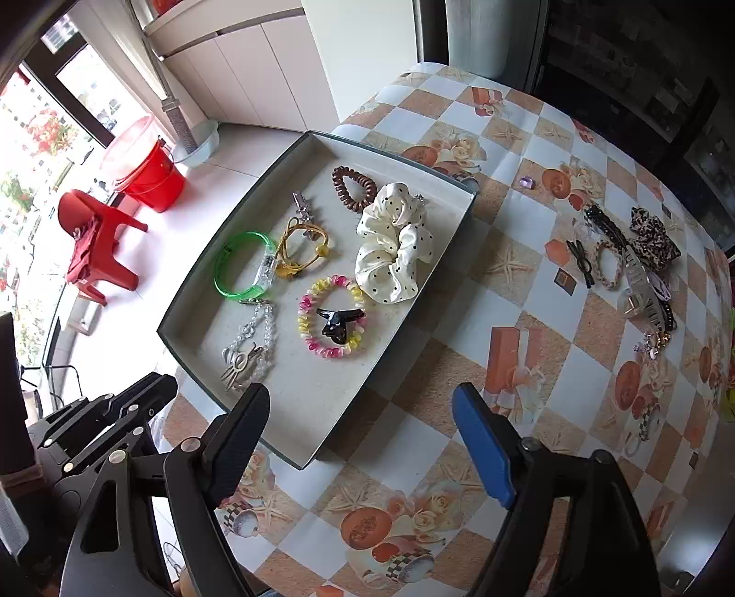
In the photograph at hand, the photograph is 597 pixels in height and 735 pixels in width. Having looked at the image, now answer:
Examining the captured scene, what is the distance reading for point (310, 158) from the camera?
31.1cm

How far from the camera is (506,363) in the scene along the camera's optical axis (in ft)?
0.735

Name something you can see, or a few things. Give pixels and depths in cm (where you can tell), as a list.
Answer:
- table [551, 193]: 25.7 cm
- red bucket [154, 179]: 98.1 cm
- red plastic chair [98, 243]

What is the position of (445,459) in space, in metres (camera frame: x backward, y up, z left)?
(-0.212, -0.126, -0.073)

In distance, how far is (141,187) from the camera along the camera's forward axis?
0.955 meters

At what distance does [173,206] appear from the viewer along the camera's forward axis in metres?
1.164

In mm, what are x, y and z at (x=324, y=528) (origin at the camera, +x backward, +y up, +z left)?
(-209, -204, 34)

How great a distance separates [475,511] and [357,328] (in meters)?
0.203

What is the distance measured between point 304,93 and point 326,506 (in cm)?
111.8

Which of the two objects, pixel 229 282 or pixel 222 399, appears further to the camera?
pixel 229 282

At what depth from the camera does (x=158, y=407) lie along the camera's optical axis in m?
0.146

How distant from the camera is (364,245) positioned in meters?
0.249

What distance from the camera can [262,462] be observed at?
23.5 cm

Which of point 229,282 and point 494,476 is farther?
point 229,282

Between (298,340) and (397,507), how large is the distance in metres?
0.179

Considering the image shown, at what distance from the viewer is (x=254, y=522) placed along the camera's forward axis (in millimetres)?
218

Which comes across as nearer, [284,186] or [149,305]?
[284,186]

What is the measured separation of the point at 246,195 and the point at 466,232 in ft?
0.774
